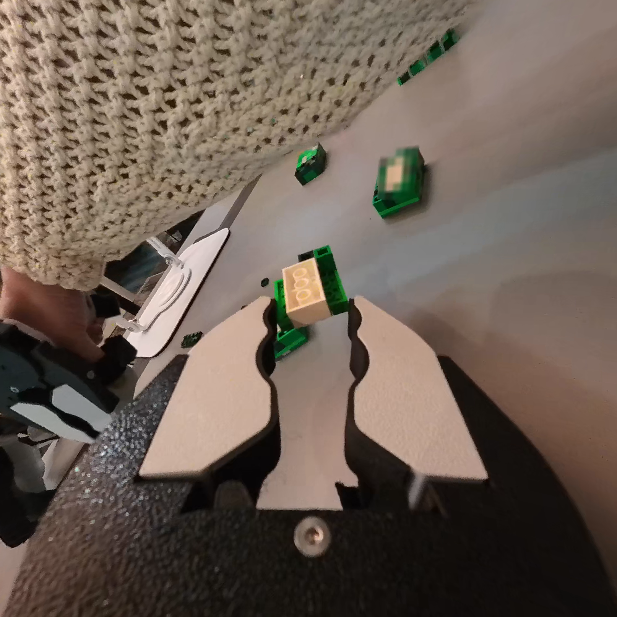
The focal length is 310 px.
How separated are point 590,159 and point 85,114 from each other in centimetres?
26.0

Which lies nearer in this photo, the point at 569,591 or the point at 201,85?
the point at 569,591

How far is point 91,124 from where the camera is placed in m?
0.165

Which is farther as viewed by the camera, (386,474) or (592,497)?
(592,497)

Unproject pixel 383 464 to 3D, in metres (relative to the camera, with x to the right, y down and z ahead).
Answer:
(0.016, 0.034, 0.066)

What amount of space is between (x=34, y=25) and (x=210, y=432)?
0.186 metres

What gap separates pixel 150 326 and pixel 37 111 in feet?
1.104

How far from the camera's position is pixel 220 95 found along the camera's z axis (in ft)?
0.426

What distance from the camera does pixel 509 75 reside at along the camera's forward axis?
0.818ft

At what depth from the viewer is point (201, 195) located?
0.184 metres

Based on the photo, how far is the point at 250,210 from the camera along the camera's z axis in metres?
0.480

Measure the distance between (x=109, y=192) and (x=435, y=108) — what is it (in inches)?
11.17

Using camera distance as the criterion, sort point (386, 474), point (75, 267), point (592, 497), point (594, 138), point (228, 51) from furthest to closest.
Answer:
point (75, 267), point (594, 138), point (228, 51), point (592, 497), point (386, 474)

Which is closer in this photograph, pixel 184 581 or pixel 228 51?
pixel 184 581

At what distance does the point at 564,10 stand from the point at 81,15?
334 millimetres

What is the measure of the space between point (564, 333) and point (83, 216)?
261mm

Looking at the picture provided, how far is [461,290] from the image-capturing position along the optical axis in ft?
0.549

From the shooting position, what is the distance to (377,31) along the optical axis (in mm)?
116

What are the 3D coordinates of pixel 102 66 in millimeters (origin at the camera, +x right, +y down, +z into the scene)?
(-90, -105, 140)

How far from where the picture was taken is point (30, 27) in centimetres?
13.7

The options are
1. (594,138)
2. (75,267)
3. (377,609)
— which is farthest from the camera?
(75,267)

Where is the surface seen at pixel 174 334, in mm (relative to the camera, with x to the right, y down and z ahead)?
(-172, 35, 395)

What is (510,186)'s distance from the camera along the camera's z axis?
187 millimetres
